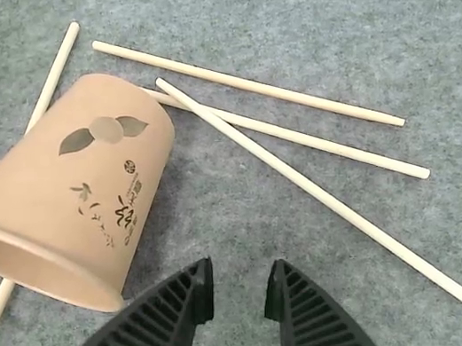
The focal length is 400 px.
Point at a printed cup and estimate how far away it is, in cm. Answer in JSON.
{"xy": [77, 200], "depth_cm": 14.5}
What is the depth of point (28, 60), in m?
0.252
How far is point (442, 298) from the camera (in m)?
0.181
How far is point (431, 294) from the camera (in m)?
0.183
